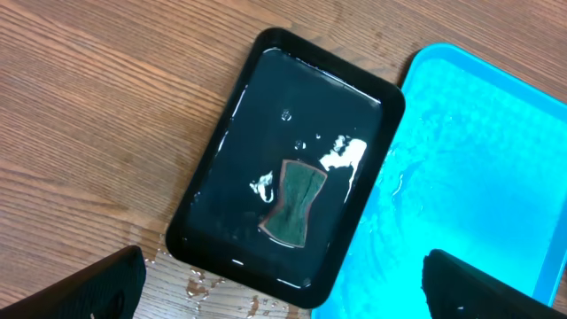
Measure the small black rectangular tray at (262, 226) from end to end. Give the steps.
Physical span ~ 28.2 cm
Edges: (240, 281), (333, 55)
Apparent span = sqrt((333 - 240)**2 + (281 - 55)**2) = 244 px
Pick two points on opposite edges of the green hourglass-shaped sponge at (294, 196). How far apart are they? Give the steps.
Physical span ~ 9.3 cm
Edges: (279, 242), (305, 164)
Apparent span = sqrt((305 - 279)**2 + (242 - 164)**2) = 82 px
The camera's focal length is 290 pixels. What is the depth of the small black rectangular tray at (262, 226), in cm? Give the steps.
Depth = focal length * physical span / apparent span = 290 * 28.2 / 244 = 33.5 cm
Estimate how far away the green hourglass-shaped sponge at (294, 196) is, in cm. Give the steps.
Depth = focal length * physical span / apparent span = 290 * 9.3 / 82 = 32.9 cm
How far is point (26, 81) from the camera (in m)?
0.315
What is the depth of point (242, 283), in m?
0.325
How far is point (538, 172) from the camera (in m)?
0.397
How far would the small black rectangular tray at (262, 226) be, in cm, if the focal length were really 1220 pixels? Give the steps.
Depth = focal length * physical span / apparent span = 1220 * 28.2 / 244 = 141.0 cm
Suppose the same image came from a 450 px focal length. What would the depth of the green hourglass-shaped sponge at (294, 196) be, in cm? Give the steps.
Depth = focal length * physical span / apparent span = 450 * 9.3 / 82 = 51.0 cm
